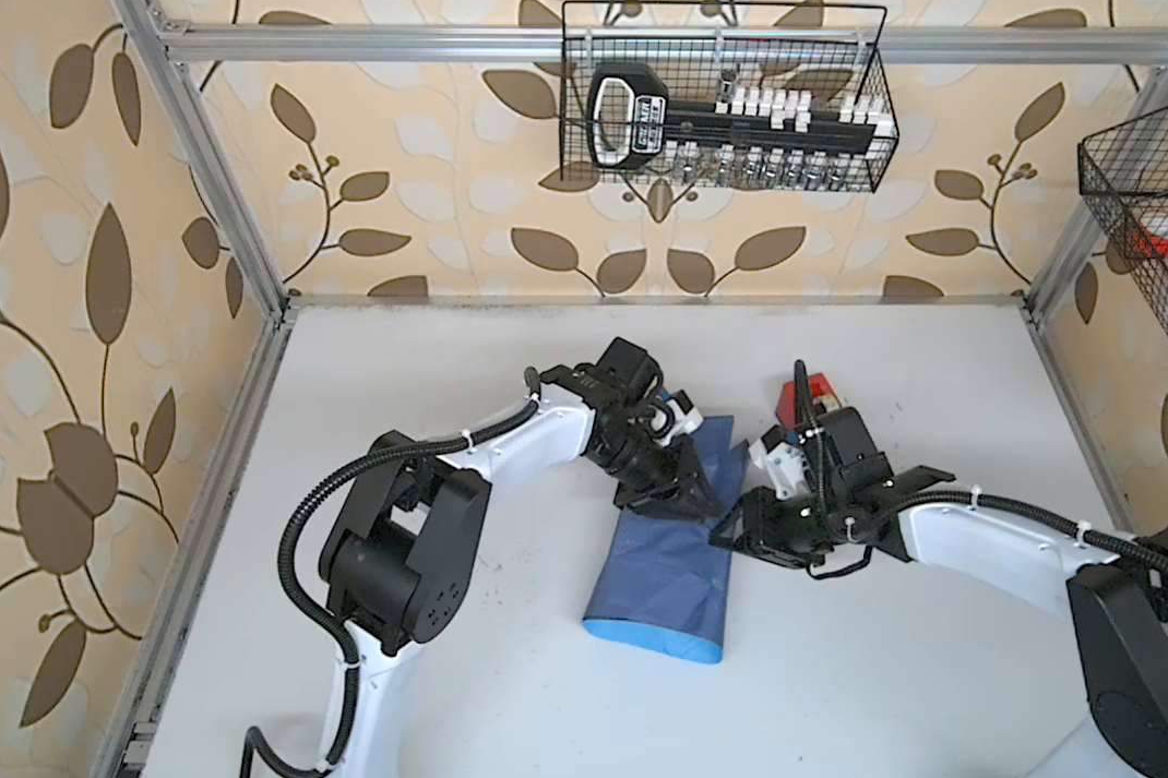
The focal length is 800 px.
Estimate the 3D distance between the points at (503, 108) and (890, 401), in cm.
64.5
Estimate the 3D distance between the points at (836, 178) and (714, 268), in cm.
33.7
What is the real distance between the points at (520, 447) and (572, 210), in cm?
58.7
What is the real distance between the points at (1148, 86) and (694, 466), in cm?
72.8
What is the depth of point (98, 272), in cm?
84.5
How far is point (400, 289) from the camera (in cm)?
124.3
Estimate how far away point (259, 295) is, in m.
1.223
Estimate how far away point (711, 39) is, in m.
0.916
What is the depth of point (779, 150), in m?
0.871
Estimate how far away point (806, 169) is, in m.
0.892
